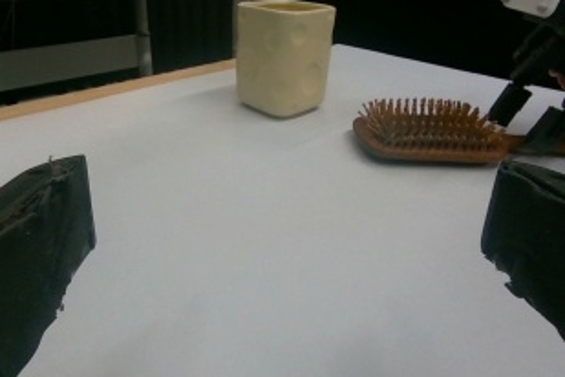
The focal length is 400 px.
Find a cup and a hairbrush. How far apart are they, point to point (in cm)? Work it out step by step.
Cup: pixel (284, 26), depth ≈ 37.2 cm
Hairbrush: pixel (426, 129), depth ≈ 35.3 cm
Offset across the image ≈ 15.9 cm
Depth offset = 37.2 - 35.3 = 1.9 cm
Total distance = √(offset across the image² + depth offset²) = √(15.9² + 1.9²) = 16.0 cm
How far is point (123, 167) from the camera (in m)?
0.317
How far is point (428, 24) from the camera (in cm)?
119.0
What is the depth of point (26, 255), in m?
0.071
